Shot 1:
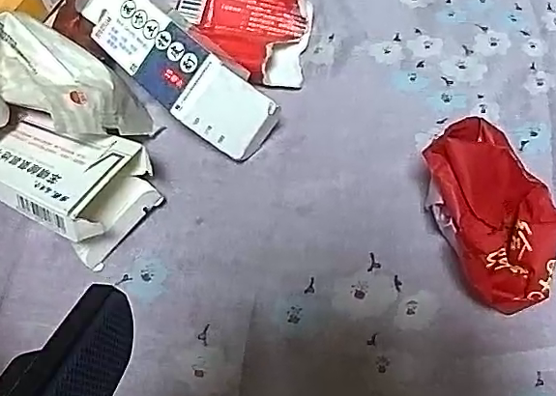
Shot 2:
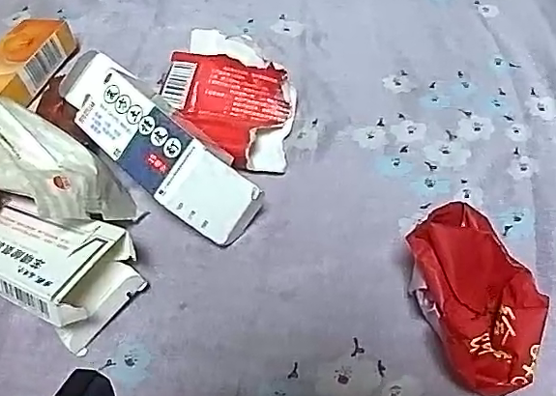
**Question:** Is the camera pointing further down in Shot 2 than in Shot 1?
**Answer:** no

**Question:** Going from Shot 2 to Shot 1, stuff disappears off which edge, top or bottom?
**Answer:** top

